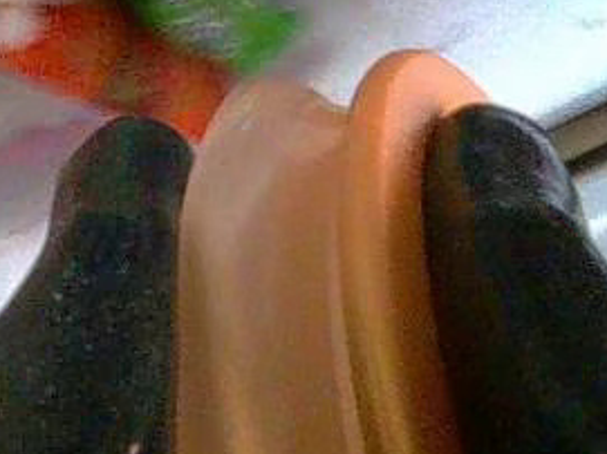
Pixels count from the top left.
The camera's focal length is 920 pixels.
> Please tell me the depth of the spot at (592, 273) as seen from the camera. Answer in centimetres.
I'd say 6.9 cm.
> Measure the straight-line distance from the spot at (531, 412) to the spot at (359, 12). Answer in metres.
Around 0.601 m.
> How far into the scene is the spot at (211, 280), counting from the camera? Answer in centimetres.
The spot at (211, 280) sits about 7.6 cm away.
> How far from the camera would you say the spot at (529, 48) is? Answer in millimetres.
Approximately 581 mm.
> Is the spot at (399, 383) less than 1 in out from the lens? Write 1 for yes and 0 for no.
0
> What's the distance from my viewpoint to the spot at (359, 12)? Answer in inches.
I'd say 25.1 in.
